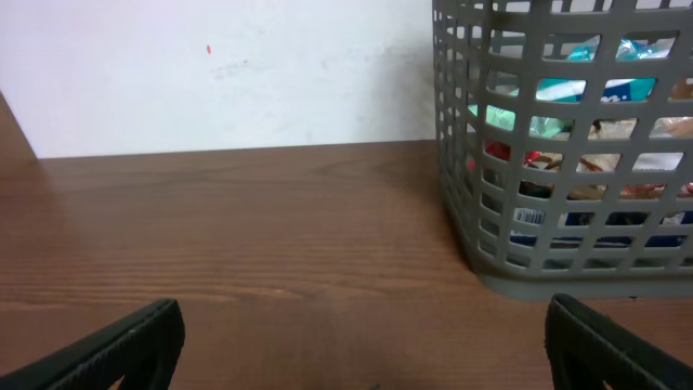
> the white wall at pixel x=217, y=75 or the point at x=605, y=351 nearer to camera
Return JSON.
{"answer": "point at x=605, y=351"}
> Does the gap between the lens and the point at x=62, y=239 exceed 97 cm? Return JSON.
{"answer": false}
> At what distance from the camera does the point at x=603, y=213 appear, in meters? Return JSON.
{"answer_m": 0.239}
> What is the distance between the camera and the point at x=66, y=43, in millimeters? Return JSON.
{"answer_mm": 537}
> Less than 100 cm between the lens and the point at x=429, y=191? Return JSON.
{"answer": true}
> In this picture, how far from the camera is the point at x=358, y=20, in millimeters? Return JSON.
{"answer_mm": 527}
